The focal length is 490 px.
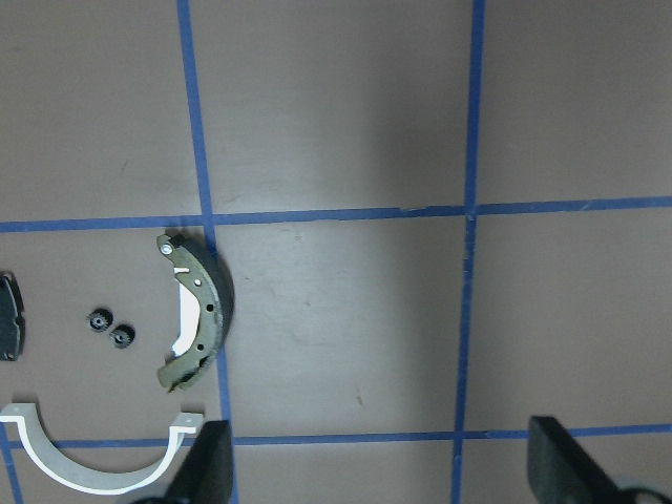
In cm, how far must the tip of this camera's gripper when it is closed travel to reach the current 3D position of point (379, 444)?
38.3

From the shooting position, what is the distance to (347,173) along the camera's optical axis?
435mm

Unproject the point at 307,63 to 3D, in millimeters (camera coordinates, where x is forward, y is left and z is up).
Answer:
(409, 27, 160)

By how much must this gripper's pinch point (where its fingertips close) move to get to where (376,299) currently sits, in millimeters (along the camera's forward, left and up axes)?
(308, -24, 13)

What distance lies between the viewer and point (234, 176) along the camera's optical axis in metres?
0.437

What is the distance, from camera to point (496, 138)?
0.425m

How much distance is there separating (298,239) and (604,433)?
0.377 meters

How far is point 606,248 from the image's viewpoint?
17.79 inches

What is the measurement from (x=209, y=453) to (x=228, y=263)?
345mm

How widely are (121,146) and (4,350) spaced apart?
23.8 cm

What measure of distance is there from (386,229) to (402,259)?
1.31 inches

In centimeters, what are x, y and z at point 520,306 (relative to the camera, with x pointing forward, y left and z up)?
(46.9, -17.5, -5.0)

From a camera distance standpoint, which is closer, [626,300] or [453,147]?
[453,147]

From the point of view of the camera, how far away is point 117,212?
44.7 centimetres

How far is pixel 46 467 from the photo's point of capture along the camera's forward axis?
1.660ft

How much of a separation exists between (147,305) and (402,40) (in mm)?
336

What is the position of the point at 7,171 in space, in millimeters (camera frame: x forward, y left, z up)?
(436, 298, 74)

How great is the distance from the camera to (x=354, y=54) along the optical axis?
0.407m

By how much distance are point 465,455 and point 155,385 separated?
1.087 ft

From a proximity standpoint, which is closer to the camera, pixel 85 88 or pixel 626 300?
pixel 85 88

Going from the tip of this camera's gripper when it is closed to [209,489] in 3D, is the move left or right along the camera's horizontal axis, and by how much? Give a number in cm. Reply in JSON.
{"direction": "left", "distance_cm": 4.5}

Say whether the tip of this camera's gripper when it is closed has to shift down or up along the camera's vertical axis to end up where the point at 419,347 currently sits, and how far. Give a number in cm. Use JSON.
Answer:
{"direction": "down", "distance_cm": 3.5}

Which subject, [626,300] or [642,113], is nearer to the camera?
[642,113]

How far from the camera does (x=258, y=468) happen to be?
0.523 m

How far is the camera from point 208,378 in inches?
19.44
